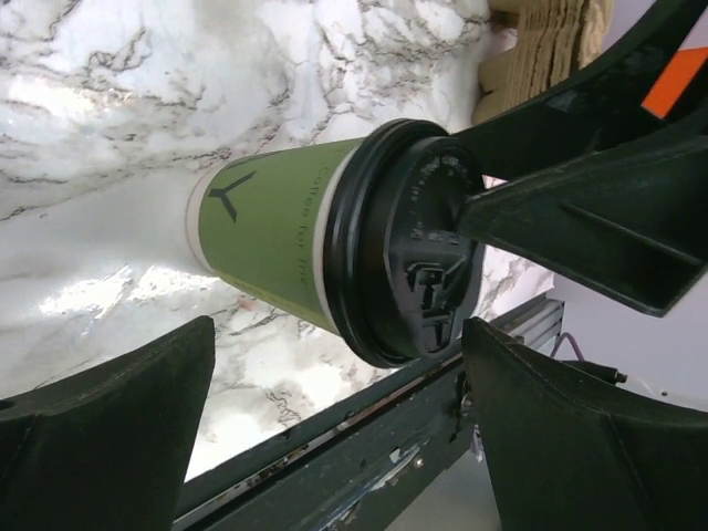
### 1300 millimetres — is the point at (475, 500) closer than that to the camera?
Yep.

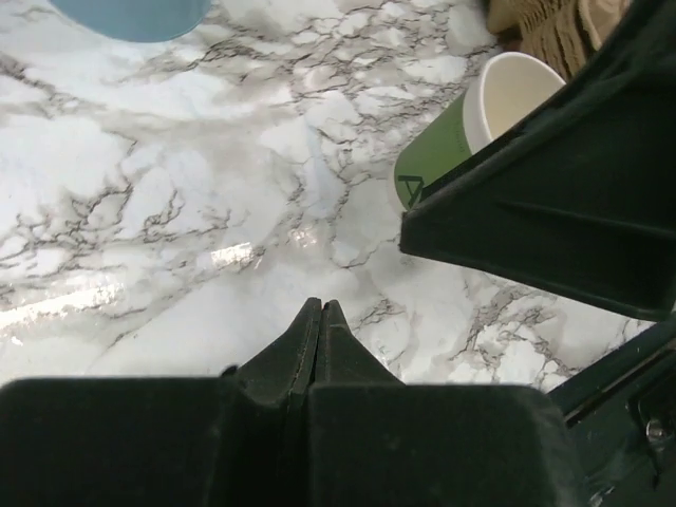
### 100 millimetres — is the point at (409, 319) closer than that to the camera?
Nope.

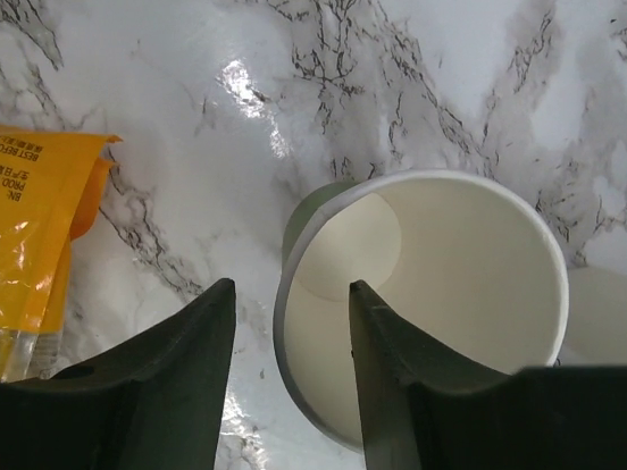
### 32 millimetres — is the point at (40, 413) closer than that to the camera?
Nope.

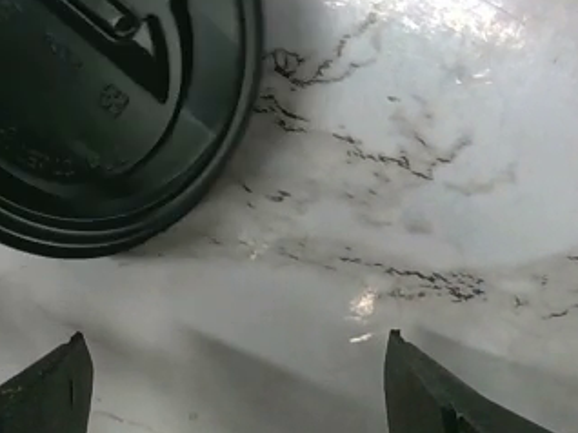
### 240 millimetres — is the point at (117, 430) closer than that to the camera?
Yep.

